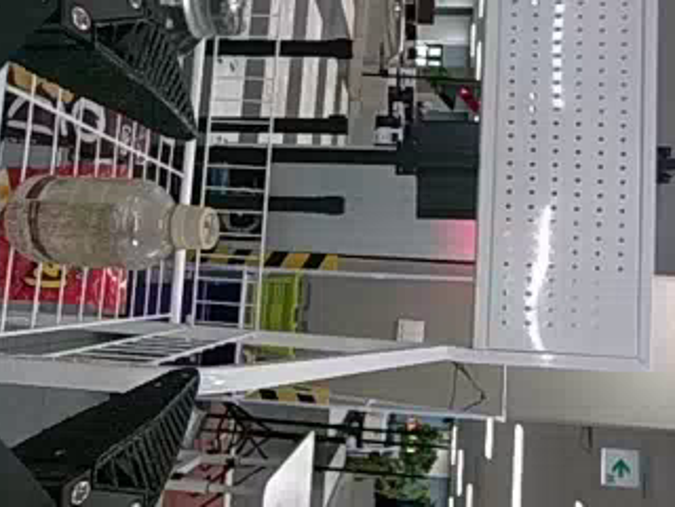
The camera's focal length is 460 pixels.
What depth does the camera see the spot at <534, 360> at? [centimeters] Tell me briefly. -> The spot at <534, 360> sits 48.1 centimeters from the camera.
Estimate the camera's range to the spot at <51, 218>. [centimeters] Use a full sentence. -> The distance between the lens and the spot at <51, 218> is 31.9 centimeters.
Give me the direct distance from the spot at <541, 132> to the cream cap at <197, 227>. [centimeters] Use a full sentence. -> In the real scene, the spot at <541, 132> and the cream cap at <197, 227> are separated by 38.8 centimeters, point to point.
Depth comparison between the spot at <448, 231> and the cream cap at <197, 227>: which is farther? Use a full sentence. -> Of the spot at <448, 231> and the cream cap at <197, 227>, the more remote from the camera is the spot at <448, 231>.
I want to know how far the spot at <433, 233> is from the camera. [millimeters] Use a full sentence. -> In this image, the depth of the spot at <433, 233> is roughly 2180 millimeters.
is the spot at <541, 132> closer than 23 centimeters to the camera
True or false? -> False.
